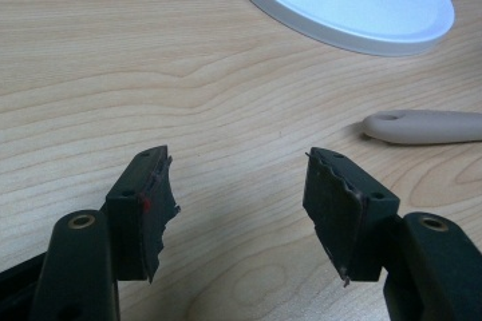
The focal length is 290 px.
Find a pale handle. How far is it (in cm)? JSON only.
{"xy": [411, 127], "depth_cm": 16.1}
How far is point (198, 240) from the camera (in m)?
0.126
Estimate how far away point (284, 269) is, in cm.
12.5
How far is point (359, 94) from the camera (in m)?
0.192
